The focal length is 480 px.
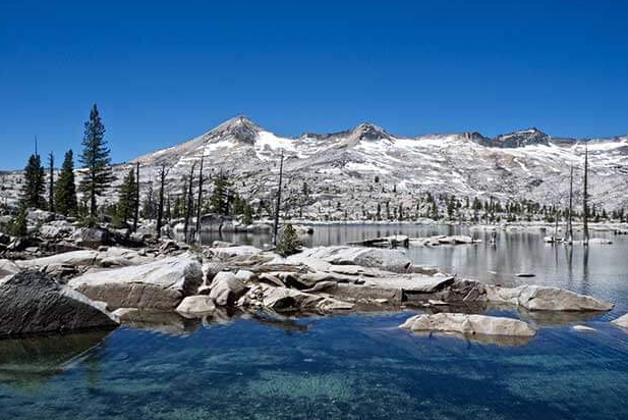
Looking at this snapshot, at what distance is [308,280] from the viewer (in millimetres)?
29461

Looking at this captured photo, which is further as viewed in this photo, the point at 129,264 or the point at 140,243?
the point at 140,243

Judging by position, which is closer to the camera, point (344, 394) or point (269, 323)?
point (344, 394)

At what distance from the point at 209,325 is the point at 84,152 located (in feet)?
206

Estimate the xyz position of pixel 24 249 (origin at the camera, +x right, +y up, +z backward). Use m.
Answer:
(-31.90, -4.35, -51.56)

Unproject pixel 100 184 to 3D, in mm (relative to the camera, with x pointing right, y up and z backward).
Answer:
(-34286, 4128, -75329)

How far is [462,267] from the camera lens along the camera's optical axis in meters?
46.7

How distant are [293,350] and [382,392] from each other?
16.8 ft

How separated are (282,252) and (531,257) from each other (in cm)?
3190

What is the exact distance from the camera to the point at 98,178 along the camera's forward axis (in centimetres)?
7310

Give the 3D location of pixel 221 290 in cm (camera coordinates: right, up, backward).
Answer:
(-519, -448, -2652)

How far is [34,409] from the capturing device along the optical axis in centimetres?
1209

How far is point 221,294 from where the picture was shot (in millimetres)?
26252

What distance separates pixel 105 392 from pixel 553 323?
1961 centimetres

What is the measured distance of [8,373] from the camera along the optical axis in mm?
14781

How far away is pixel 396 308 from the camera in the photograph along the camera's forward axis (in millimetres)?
26153

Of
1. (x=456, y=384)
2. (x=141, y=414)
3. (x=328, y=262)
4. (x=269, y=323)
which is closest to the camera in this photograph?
(x=141, y=414)

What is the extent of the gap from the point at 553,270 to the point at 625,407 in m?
34.2

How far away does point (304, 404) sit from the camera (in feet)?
42.6

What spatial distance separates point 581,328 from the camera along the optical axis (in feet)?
70.2

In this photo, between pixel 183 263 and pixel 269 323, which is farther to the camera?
pixel 183 263

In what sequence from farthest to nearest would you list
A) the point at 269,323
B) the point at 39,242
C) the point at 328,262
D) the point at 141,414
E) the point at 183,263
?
the point at 39,242
the point at 328,262
the point at 183,263
the point at 269,323
the point at 141,414

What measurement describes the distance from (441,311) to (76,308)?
58.2ft
